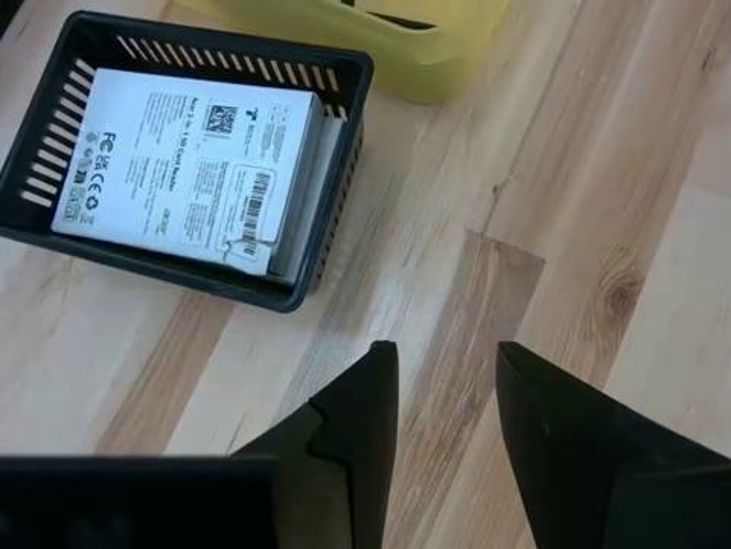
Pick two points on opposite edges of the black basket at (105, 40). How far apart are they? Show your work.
Actual span ≈ 11.3 cm
Opposite edges: (146, 274), (212, 31)
Span in pixels = sqrt((212 - 146)^2 + (274 - 31)^2) = 252 px
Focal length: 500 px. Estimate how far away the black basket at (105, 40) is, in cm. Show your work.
Depth = focal length * actual span / span in pixels = 500 * 11.3 / 252 = 22.4 cm
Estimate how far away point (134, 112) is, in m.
0.23
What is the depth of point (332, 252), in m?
0.25
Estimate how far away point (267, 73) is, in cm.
22.8
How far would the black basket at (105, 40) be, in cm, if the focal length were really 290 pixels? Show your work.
Depth = focal length * actual span / span in pixels = 290 * 11.3 / 252 = 13.0 cm
